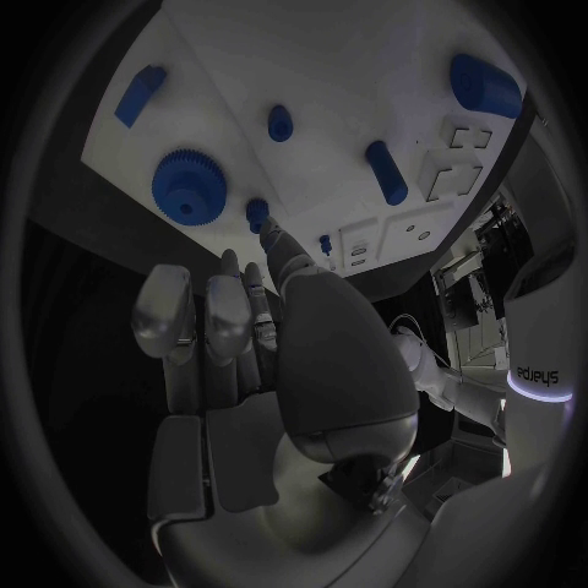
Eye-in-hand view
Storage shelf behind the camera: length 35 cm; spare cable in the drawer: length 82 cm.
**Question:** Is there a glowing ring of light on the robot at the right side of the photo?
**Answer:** Yes, there is.

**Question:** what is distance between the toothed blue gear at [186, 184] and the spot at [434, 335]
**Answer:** ~1639 mm

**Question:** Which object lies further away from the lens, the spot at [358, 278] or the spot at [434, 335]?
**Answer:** The spot at [434, 335] is the more distant one.

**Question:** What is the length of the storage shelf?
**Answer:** 35 cm

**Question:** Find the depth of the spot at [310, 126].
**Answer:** 81 mm.

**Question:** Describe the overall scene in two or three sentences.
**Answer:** A grey robotic hand reaches toward a pale board or tabletop holding several blue parts, including a large toothed gear and some peg-like pieces. Part of a robot with a glowing light ring is visible on the right, and the surroundings are dark. The view is strongly curved, as if through a fisheye lens.

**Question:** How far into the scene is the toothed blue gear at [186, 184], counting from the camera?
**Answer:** The camera is 93 mm from the toothed blue gear at [186, 184].

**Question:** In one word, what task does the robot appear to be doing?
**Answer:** Assembly

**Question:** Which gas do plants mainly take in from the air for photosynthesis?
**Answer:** Carbon dioxide

